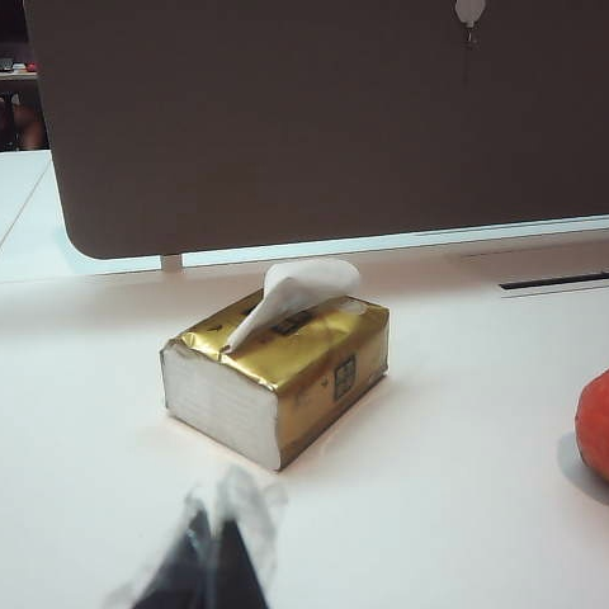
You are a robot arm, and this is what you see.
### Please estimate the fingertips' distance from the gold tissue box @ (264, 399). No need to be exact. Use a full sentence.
The separation between the fingertips and the gold tissue box @ (264, 399) measures 23 centimetres.

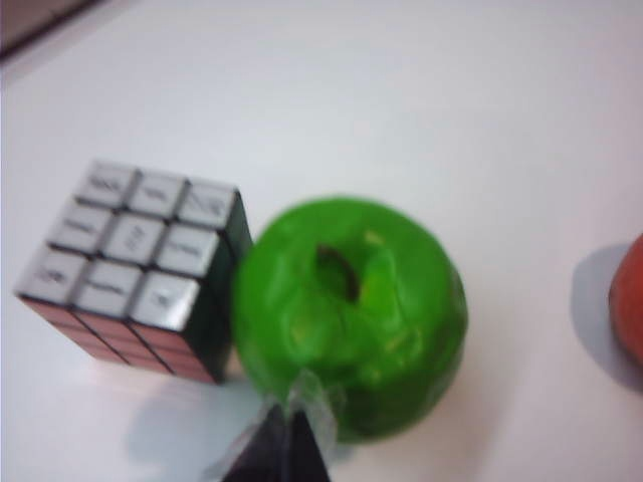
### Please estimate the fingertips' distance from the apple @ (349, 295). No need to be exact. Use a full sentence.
The separation between the fingertips and the apple @ (349, 295) measures 5 centimetres.

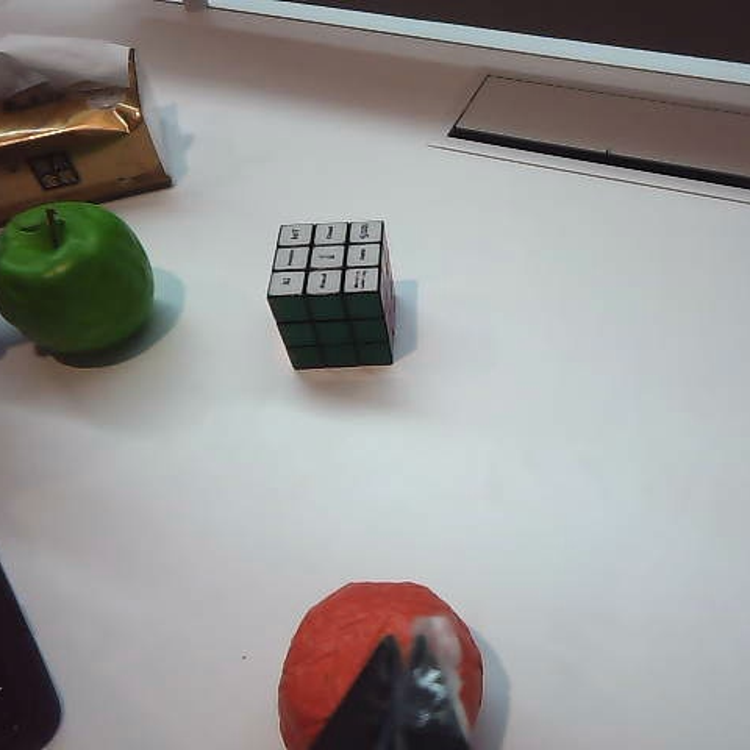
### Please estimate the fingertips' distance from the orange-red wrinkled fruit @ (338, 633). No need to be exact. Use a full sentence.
The separation between the fingertips and the orange-red wrinkled fruit @ (338, 633) measures 16 centimetres.

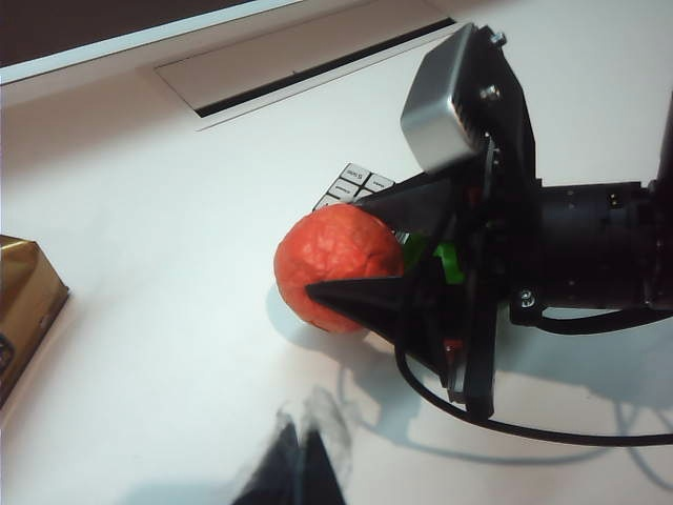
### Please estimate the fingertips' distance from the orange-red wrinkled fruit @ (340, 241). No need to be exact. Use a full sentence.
The separation between the fingertips and the orange-red wrinkled fruit @ (340, 241) measures 16 centimetres.

